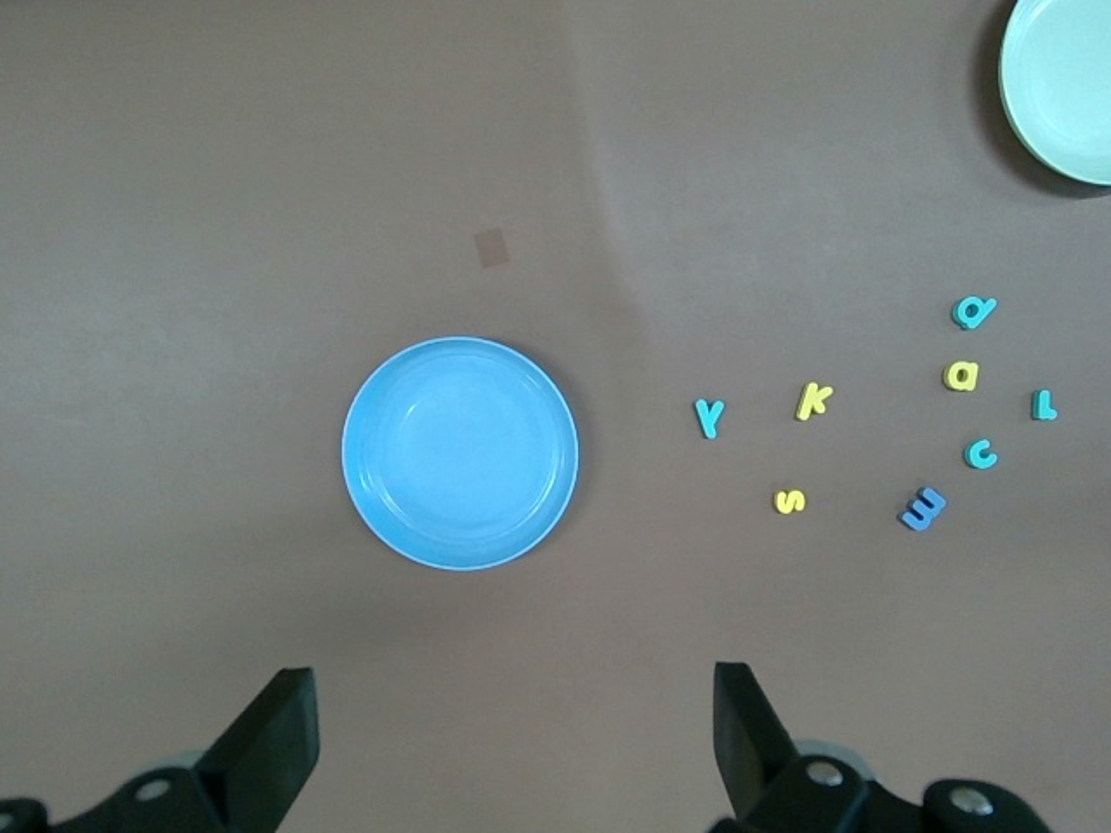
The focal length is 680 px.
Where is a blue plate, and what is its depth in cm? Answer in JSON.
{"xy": [460, 441], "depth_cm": 57.9}
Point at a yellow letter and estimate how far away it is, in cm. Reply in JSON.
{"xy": [962, 373], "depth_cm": 57.9}
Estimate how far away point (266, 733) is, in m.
0.12
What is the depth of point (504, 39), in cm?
55.0
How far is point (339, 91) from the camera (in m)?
0.55
